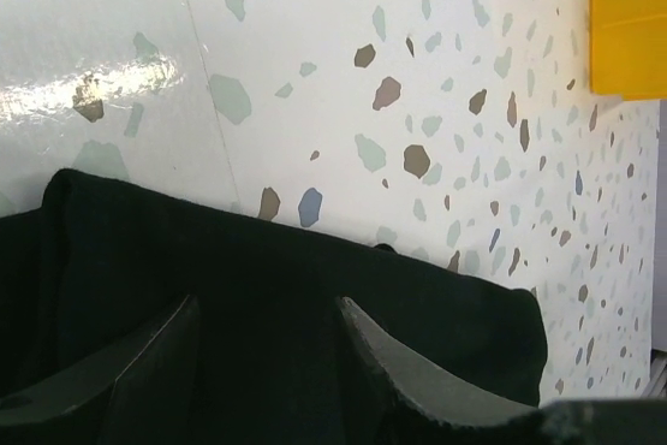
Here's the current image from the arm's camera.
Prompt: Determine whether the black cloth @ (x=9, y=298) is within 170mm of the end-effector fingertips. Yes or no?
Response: yes

